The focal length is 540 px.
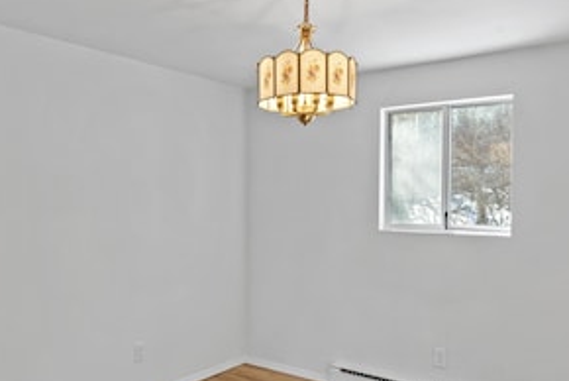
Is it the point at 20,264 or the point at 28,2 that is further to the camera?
the point at 20,264

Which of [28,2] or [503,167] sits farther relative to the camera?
[503,167]

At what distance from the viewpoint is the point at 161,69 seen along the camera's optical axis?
3952 millimetres

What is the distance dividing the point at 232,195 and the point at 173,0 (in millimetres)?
2276

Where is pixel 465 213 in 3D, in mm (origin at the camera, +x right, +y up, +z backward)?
(1227, -152, -3859)

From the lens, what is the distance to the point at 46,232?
3.20 metres

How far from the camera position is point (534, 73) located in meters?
3.51

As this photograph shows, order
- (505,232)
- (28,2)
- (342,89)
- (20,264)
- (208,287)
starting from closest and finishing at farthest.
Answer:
(342,89)
(28,2)
(20,264)
(505,232)
(208,287)

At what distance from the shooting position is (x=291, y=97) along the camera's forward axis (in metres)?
2.16

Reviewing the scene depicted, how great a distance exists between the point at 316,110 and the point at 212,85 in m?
2.39

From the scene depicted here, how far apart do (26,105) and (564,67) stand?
321 cm

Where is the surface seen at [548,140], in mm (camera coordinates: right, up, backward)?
(1596, 309, -3476)

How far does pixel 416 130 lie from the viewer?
4.09 meters

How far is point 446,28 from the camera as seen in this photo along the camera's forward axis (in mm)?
3099

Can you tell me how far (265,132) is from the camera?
15.3 ft

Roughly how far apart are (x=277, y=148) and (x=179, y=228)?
1.09 meters

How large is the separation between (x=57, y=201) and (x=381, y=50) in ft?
7.37

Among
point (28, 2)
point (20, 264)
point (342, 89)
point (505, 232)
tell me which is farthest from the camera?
point (505, 232)

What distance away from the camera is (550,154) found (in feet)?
11.4

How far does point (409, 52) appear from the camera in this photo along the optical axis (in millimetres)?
3587

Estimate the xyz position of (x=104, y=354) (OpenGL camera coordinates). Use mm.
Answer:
(-1217, -1098, -3580)

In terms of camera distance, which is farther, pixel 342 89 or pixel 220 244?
pixel 220 244

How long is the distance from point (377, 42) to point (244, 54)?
87cm
